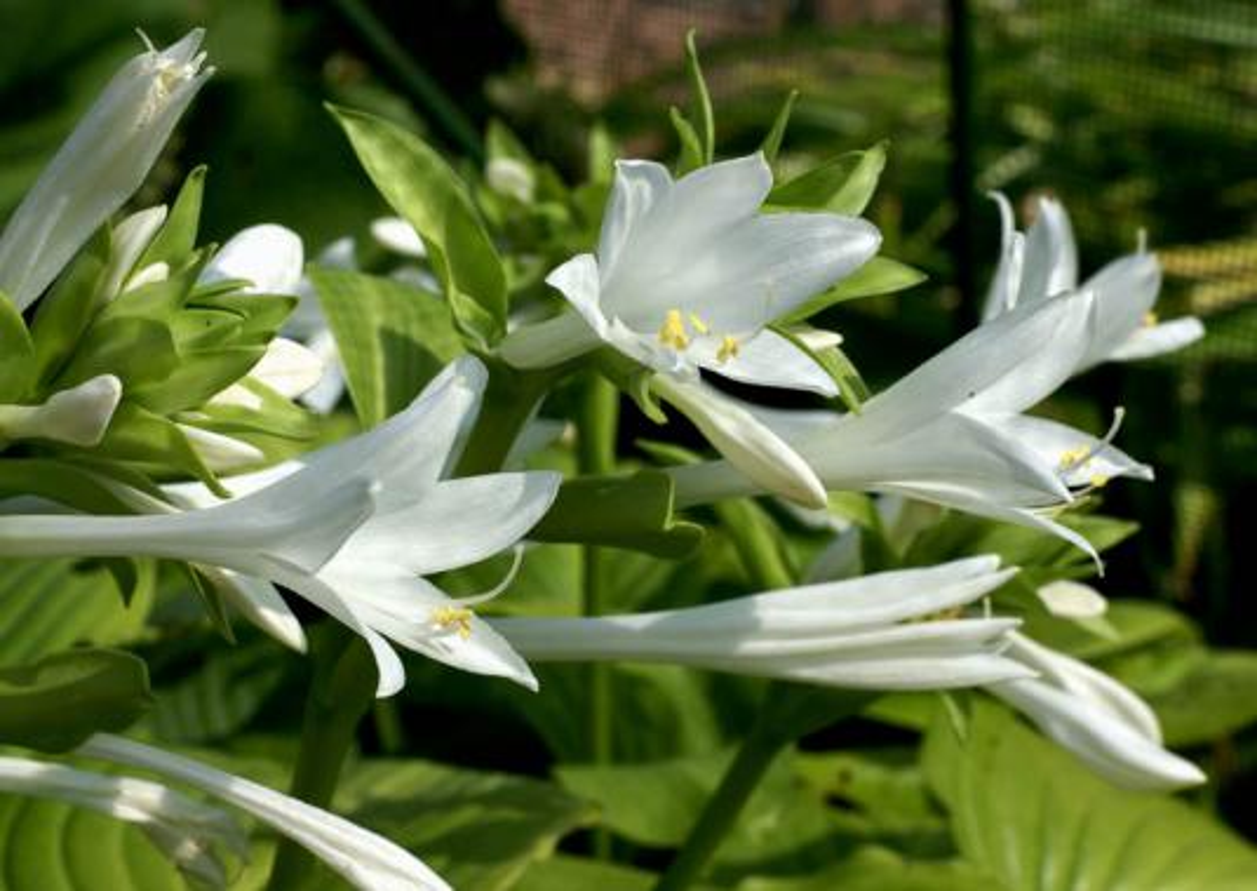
the white petal at pixel column 454, row 523 camera range	49.9 cm
the hosta leaf at pixel column 384, row 337 real width	2.8 cm
which farther the flower stem at pixel column 593, row 560 vs the green leaf at pixel column 435, row 219	The flower stem
spatial distance the flower stem at pixel column 593, row 560 to the white flower tube at pixel column 807, row 633	22.4 cm
